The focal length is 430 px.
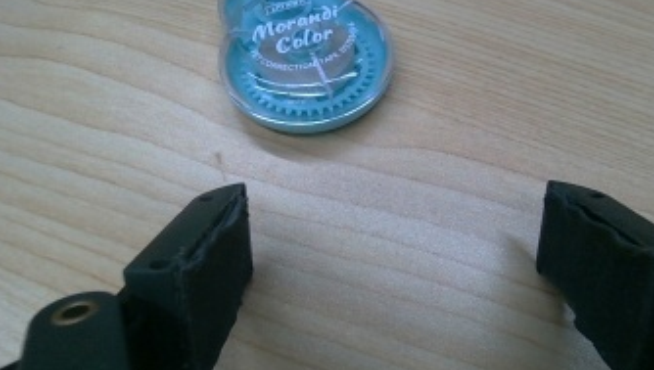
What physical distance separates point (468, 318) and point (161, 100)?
10.9cm

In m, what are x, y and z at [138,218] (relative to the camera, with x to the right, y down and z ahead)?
(-0.050, 0.009, 0.117)

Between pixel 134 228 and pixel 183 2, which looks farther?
pixel 183 2

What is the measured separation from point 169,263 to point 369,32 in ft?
0.31

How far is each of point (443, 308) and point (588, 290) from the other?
0.116 ft

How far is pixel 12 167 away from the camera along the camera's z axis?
0.417ft

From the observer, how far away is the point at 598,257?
0.07m

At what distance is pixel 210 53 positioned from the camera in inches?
5.70

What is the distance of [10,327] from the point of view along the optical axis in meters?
0.10

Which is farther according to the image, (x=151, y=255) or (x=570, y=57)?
(x=570, y=57)

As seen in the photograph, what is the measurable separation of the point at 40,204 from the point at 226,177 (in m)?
0.05

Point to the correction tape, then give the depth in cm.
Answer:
(304, 46), 12.2 cm

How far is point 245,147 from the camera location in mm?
125

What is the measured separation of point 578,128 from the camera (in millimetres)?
122

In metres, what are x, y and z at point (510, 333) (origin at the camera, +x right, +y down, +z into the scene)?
(0.042, 0.034, 0.096)

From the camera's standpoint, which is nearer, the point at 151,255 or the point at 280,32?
the point at 151,255

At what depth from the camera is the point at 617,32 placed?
0.458 feet

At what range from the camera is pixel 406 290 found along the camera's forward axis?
10.2 cm
